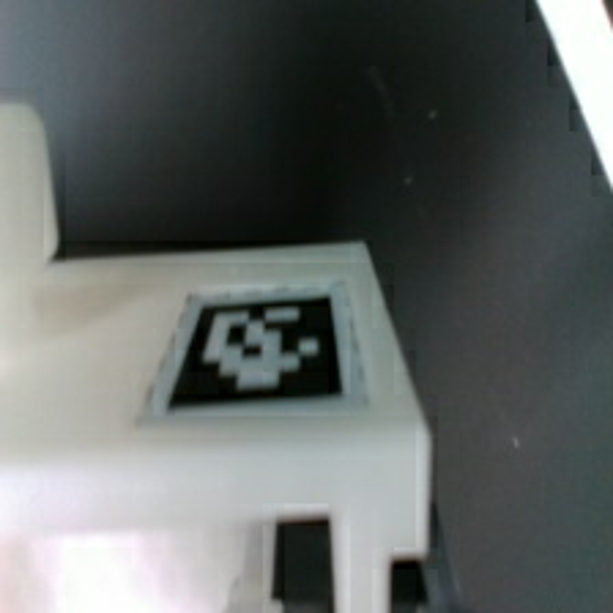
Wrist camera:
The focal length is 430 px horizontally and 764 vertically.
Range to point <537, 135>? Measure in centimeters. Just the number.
10.9
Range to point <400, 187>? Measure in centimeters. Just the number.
11.1
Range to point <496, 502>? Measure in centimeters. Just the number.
13.1
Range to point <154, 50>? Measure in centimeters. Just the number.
10.3
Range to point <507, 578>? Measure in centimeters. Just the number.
13.6
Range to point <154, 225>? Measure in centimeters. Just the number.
11.1
